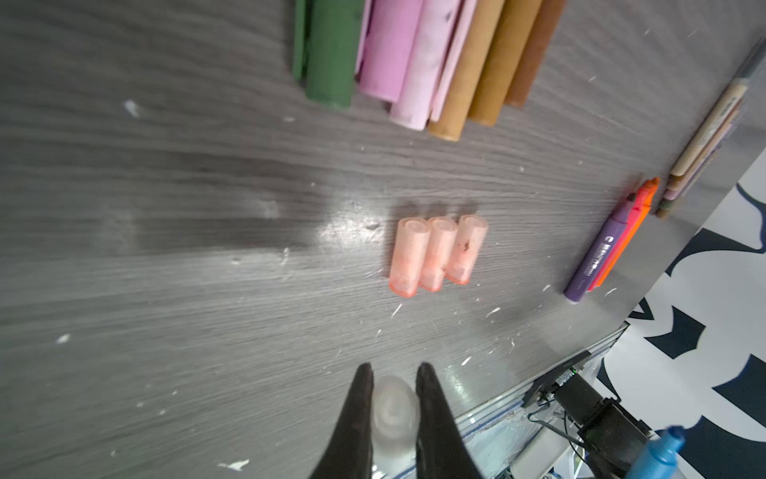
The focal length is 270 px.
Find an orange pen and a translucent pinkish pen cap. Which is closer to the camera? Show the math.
Orange pen: pixel (647, 190), depth ≈ 24.5 cm
Translucent pinkish pen cap: pixel (472, 225), depth ≈ 14.1 cm
Comparison: 14.1 < 24.5
Closer to the camera: translucent pinkish pen cap
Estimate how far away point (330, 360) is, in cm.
15.3
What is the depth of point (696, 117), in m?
0.243
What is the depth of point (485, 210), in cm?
15.6
